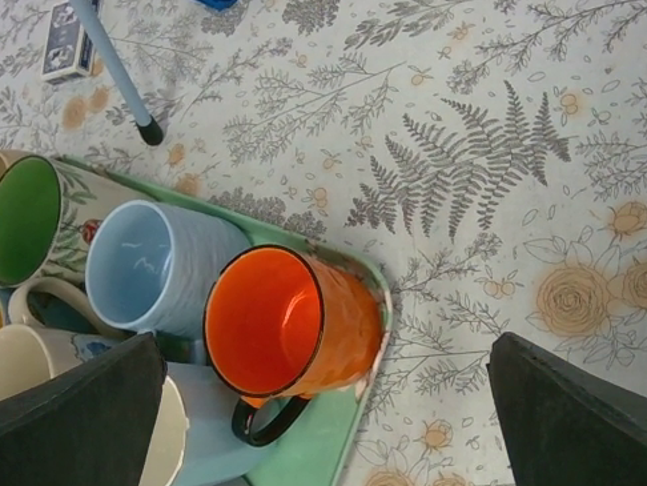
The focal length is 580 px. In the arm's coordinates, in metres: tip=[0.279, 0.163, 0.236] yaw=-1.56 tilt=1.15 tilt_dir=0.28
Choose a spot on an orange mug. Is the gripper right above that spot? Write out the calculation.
Orange mug: pixel (292, 316)
Where the gripper would land: (528, 370)
Offset right in the picture: about -0.159 m
Offset up in the picture: about 0.042 m
Picture right, in the arm's axes = (cos(yaw), sin(yaw)) = (cos(-1.56), sin(-1.56)) = (0.011, -1.000)
Picture up, in the arm's axes = (-sin(yaw), cos(yaw)) = (1.000, 0.011)
Move = offset right * picture right + offset up * picture up = -0.159 * (0.011, -1.000) + 0.042 * (1.000, 0.011) = (0.040, 0.159) m
Target = tip + move = (0.279, 0.163) + (0.040, 0.159) = (0.319, 0.322) m
Distance to move = sqrt(0.040^2 + 0.159^2) = 0.164 m
Lined up (within 0.02 m)? 0.164 >= 0.02, so no
